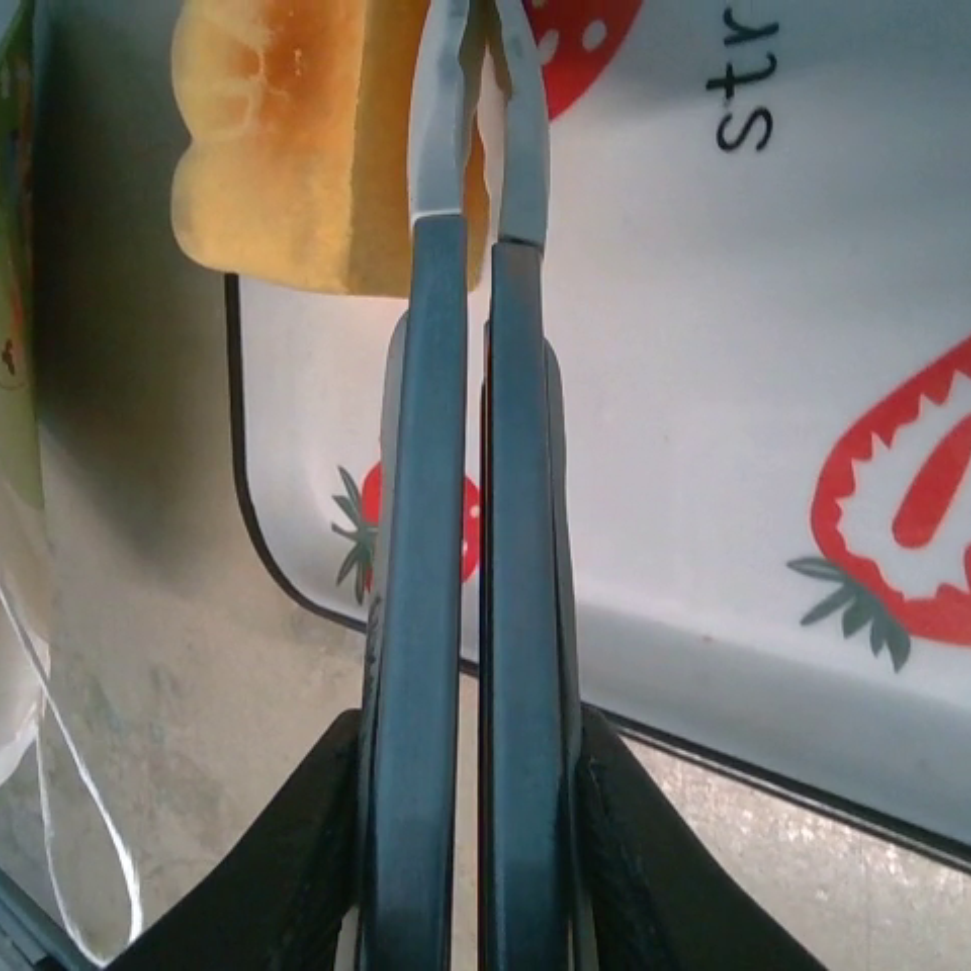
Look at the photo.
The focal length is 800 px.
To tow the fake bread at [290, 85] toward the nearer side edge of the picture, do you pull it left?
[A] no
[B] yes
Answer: [B]
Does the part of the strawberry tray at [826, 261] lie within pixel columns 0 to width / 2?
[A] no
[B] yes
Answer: [A]
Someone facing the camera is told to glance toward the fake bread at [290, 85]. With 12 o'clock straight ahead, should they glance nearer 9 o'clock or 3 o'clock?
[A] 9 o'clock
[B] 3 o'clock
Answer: [B]
